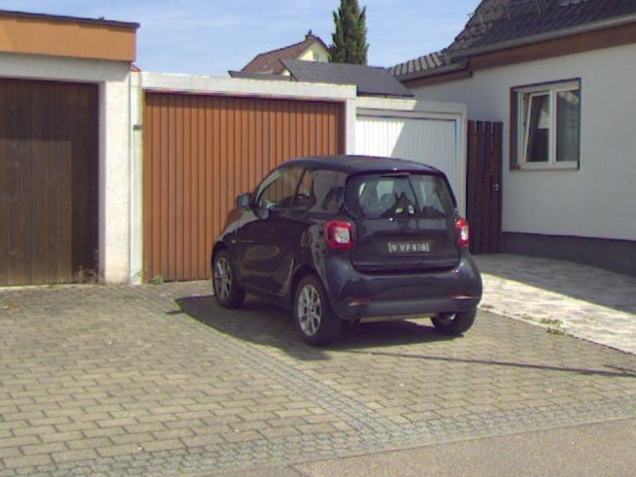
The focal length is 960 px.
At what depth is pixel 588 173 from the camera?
14042mm

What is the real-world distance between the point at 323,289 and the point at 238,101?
14.8 feet

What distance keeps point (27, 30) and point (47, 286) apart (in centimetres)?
267

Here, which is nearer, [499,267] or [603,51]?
[499,267]

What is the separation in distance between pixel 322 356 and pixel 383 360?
479 mm

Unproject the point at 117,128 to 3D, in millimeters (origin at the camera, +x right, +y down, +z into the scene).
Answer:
(-2286, -1217, 11091)

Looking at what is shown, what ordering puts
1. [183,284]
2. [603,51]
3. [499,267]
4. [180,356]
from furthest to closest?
[603,51] > [499,267] > [183,284] > [180,356]

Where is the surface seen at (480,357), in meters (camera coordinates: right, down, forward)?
(1.31, 0.91, 7.65)

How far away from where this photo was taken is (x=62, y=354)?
23.4 feet

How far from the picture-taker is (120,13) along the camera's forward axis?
10.9 m

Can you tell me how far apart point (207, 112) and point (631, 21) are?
6.03 meters

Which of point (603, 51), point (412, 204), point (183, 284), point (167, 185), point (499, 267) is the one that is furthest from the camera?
point (603, 51)

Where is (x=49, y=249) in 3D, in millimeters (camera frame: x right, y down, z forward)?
(-3033, 104, 11066)

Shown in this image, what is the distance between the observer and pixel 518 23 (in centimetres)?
1517

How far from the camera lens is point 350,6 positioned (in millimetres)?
41248

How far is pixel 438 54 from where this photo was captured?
56.9ft

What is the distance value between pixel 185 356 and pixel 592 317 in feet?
14.7

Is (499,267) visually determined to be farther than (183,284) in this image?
Yes

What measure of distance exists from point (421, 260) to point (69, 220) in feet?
15.4

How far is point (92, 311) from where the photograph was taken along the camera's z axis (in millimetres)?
8893

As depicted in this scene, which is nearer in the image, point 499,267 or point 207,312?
point 207,312

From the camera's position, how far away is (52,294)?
9695 mm

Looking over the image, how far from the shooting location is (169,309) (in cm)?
908
